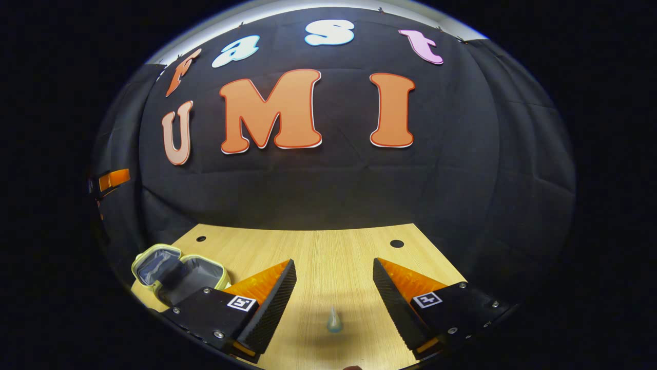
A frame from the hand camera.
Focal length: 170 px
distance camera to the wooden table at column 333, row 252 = 50.6 centimetres
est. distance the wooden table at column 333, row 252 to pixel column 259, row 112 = 56.2 centimetres
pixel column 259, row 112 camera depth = 42.9 centimetres
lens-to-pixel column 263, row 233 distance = 62.0 centimetres
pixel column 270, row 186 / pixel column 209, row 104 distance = 43.9 centimetres
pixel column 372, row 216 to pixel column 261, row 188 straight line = 42.8 centimetres
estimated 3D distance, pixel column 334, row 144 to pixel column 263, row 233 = 48.3 centimetres
